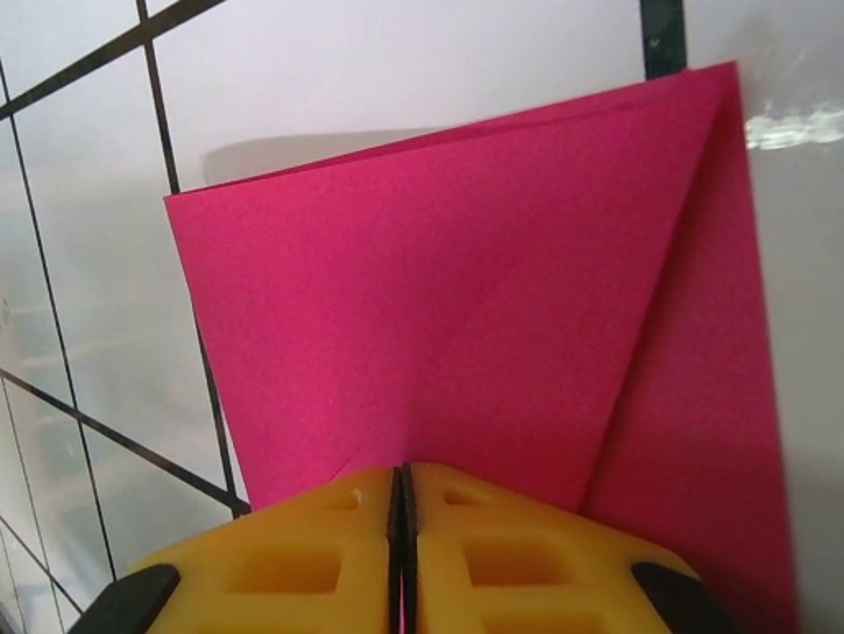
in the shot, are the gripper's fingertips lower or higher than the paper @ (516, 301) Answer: lower
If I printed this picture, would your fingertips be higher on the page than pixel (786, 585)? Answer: yes
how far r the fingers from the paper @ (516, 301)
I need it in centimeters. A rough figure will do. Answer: 4
